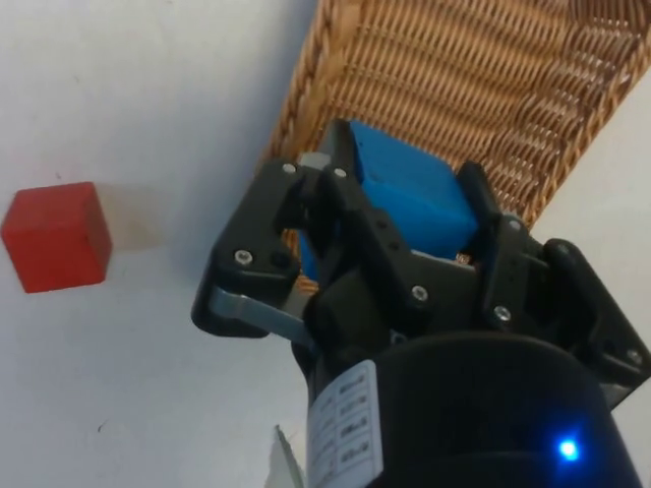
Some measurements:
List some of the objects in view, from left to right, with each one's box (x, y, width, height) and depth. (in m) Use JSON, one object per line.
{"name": "red cube", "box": [0, 182, 112, 111], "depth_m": 0.378}
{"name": "brown wicker basket", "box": [264, 0, 387, 225], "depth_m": 0.413}

